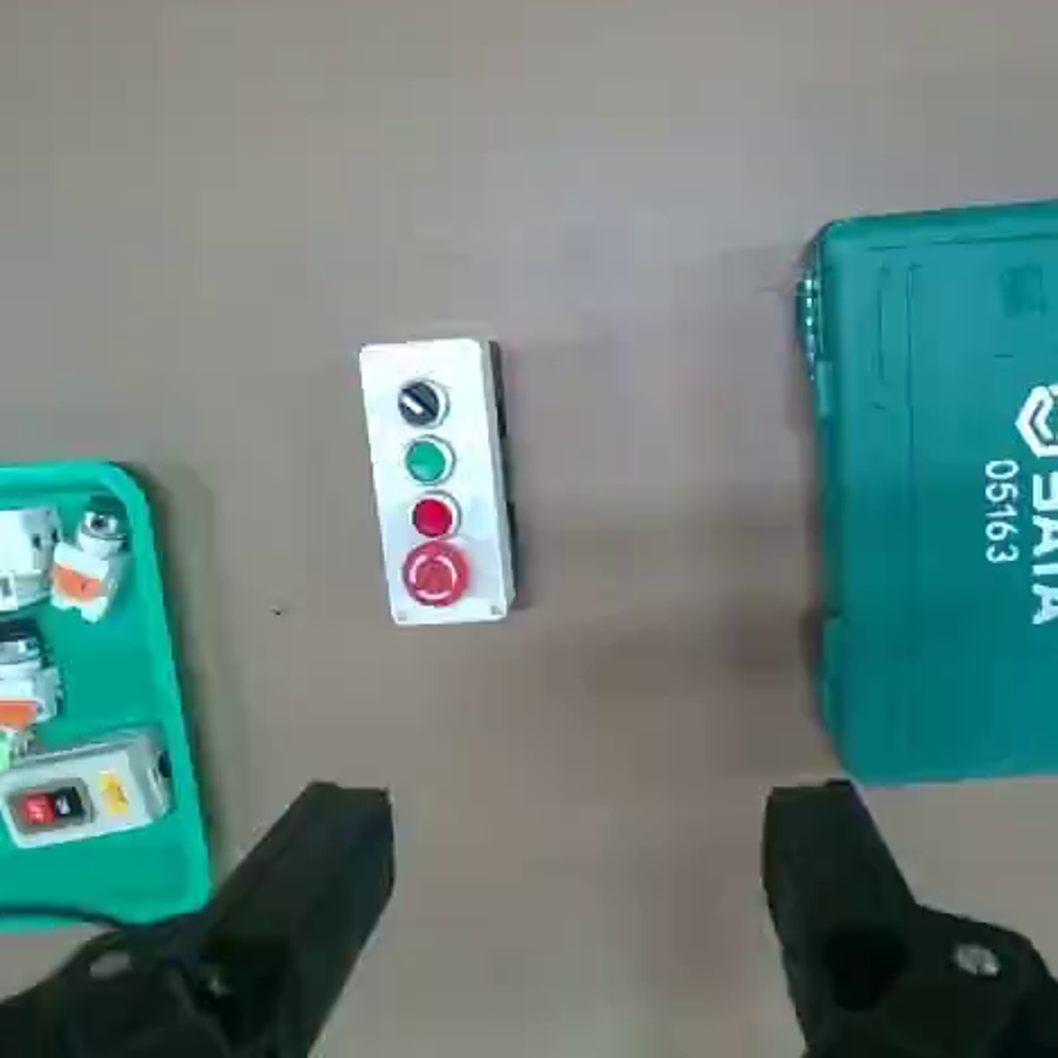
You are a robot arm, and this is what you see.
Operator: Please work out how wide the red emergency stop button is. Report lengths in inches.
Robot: 1.5in
